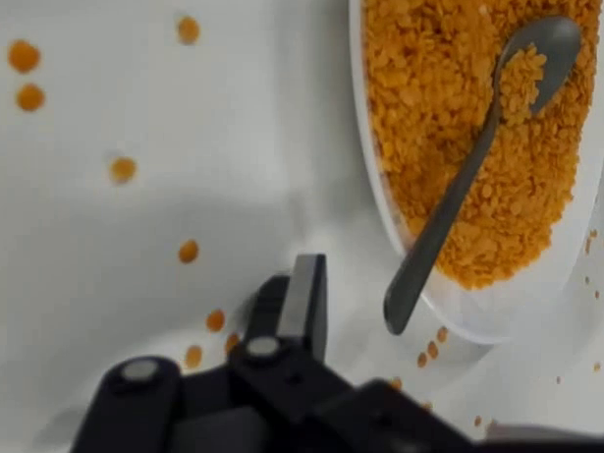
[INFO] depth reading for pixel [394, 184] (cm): 17.0
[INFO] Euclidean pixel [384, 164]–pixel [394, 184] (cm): 0.7
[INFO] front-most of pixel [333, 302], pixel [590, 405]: pixel [333, 302]
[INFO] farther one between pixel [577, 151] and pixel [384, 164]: pixel [577, 151]
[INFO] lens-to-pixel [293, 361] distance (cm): 11.2
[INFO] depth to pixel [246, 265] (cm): 14.5
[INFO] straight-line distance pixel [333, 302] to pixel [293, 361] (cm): 5.8
